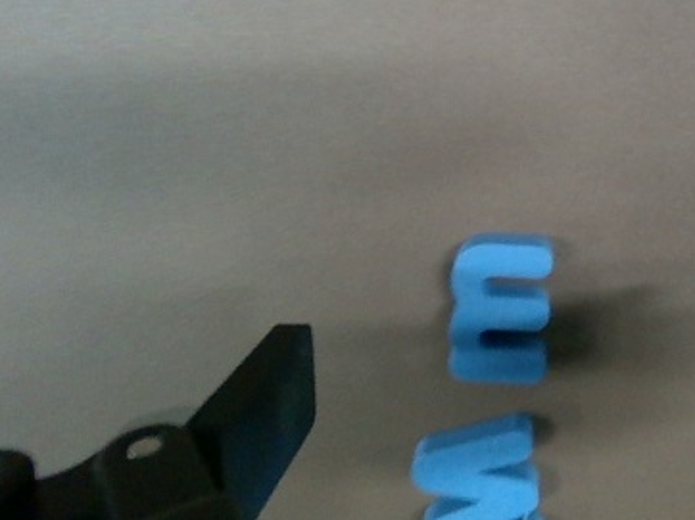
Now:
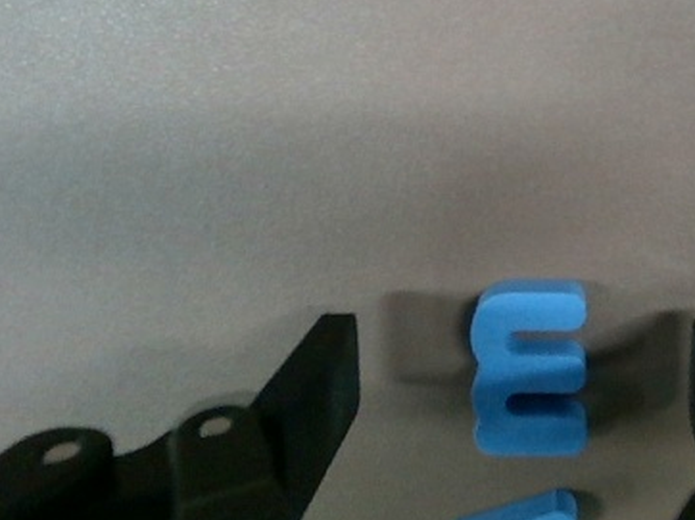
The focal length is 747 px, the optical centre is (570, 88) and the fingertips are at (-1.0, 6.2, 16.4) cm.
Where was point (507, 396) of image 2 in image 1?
[480, 331]
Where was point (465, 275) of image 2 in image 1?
[447, 227]
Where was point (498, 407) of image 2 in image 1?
[471, 341]
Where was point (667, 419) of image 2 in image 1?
[614, 355]
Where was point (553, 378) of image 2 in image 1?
[521, 319]
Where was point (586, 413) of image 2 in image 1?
[546, 348]
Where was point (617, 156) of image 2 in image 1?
[590, 133]
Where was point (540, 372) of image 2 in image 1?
[509, 313]
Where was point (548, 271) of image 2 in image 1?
[519, 226]
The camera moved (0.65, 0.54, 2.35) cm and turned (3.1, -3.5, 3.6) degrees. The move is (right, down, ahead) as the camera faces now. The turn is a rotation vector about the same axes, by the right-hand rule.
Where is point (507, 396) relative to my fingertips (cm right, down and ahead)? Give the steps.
Same point in image 1: (480, 331)
Lens distortion: small
Corrected for the turn = (480, 331) rotated by (-3.1, 3.5, -3.6) degrees = (542, 379)
Shift in x = 542 − 507 = 35 px
Pixels from centre = 542 − 570 = -28 px
Depth = (focal length × move right − pixels from centre × move ahead) / shift = (747 × 0.65 − (-28) × 2.35) / 35 = (485.55 − (-65.8)) / 35 = 551.35 / 35 = 15.8 cm
Right of the camera = (x − centre x) × depth / focal length = (507 − 570) × 15.8 / 747 = -1.3 cm
Down from the camera = (y − centre y) × depth / focal length = (396 − 88) × 15.8 / 747 = 6.5 cm
Offset = (right, down, depth) − fingertips = (-1.3, 6.5, 15.8) − (-1.0, 6.2, 16.4) = (-0.3, 0.3, -0.6) cm
Would the fingertips close on that exact spot? yes
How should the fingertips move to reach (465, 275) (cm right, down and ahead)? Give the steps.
Same point in image 1: (447, 227)
Lens distortion: small
Corrected for the turn = (447, 227) rotated by (-3.1, 3.5, -3.6) degrees = (503, 274)
Shift in x = 503 − 465 = 38 px
Pixels from centre = 503 − 570 = -67 px
Depth = (focal length × move right − pixels from centre × move ahead) / shift = (747 × 0.65 − (-67) × 2.35) / 38 = (485.55 − (-157.45)) / 38 = 643 / 38 = 16.9 cm
Right of the camera = (x − centre x) × depth / focal length = (465 − 570) × 16.9 / 747 = -2.4 cm
Down from the camera = (y − centre y) × depth / focal length = (275 − 88) × 16.9 / 747 = 4.2 cm
Offset = (right, down, depth) − fingertips = (-2.4, 4.2, 16.9) − (-1.0, 6.2, 16.4) = (-1.4, -2.0, 0.5) cm
Would the fingertips close on that exact spot? no
